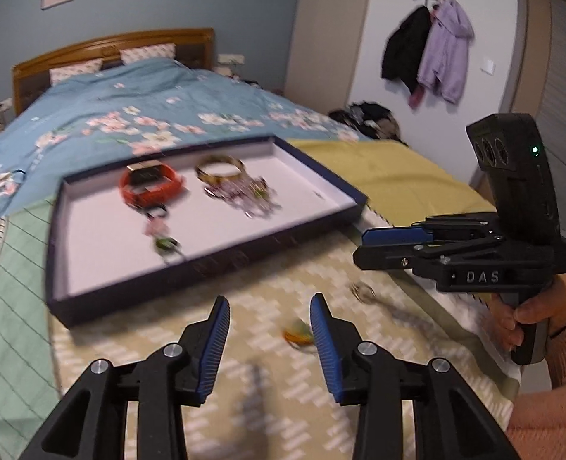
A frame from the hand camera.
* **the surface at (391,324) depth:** 0.177 metres
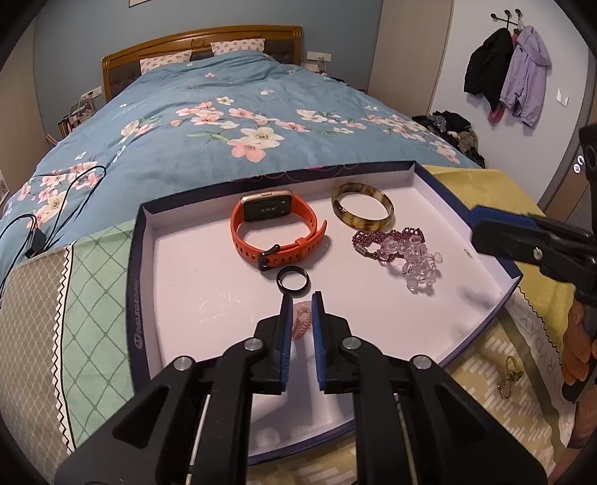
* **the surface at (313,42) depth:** 1.579 metres
